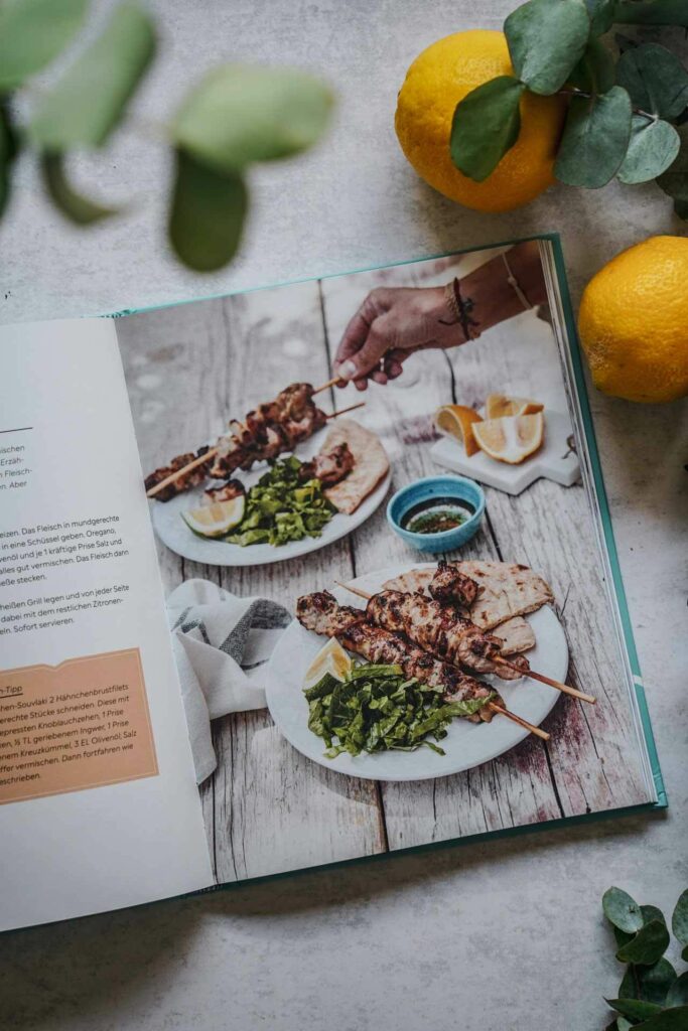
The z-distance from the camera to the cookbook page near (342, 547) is 0.621 meters.
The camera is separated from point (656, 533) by 0.627 meters.
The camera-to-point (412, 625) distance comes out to 0.615 meters.
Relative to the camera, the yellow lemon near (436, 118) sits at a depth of 0.560 meters.
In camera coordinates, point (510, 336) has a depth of 0.625 meters.
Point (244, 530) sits 0.618 meters from the camera.
